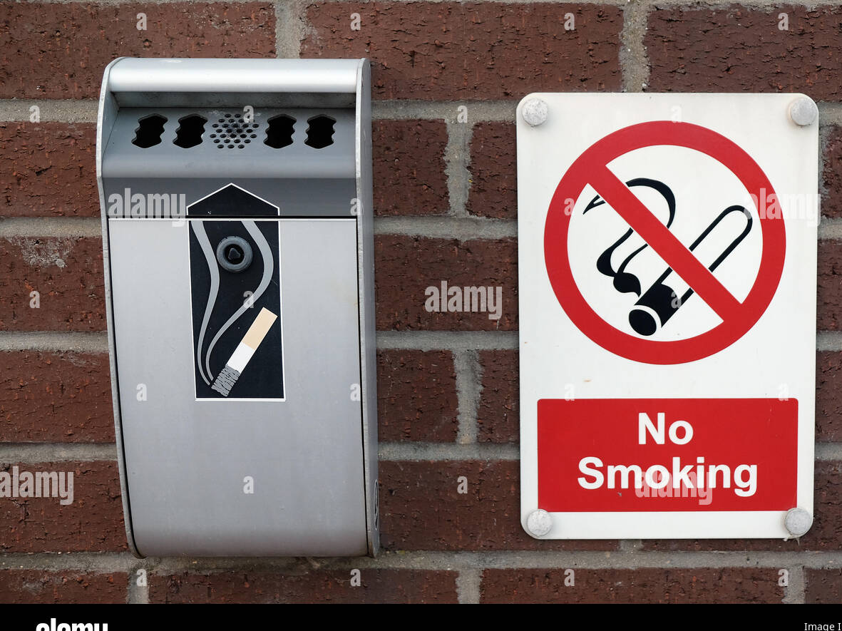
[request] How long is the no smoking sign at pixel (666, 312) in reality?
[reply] about 302 millimetres
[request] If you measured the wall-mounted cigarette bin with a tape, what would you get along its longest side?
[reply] about 295 millimetres
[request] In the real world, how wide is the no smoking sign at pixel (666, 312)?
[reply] about 200 millimetres
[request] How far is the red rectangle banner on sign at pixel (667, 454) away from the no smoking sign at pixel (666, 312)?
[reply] about 99 millimetres
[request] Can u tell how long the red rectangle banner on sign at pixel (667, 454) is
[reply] about 180 millimetres
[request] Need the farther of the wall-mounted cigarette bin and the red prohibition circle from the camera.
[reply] the red prohibition circle
